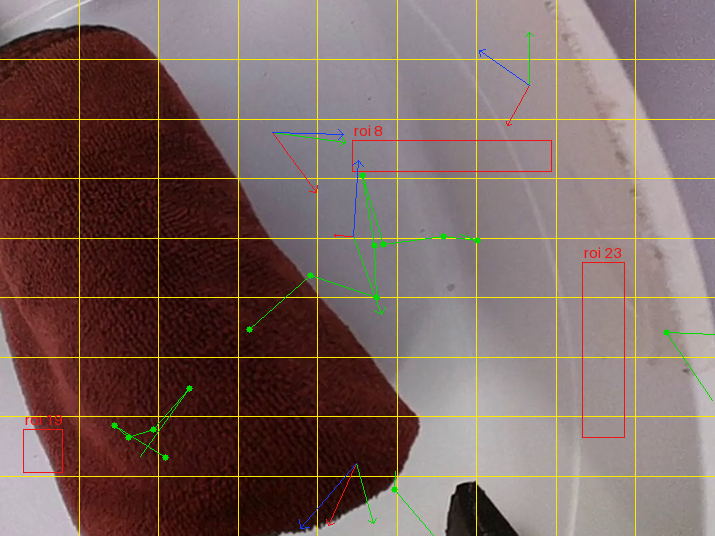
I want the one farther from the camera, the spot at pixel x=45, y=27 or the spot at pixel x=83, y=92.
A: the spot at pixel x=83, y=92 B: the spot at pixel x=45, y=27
B
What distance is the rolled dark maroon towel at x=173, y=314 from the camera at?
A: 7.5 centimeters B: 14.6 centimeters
A
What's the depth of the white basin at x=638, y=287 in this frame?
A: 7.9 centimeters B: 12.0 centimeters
A
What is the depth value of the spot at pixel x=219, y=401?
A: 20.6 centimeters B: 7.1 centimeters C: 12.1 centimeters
B
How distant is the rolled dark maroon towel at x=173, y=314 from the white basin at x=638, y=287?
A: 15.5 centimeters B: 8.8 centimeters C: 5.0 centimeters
B
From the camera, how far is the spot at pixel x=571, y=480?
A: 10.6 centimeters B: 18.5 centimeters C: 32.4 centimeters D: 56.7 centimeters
A
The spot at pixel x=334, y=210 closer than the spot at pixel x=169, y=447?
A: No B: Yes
A
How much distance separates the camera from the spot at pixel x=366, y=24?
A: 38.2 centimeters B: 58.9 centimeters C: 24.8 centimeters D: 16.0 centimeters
D
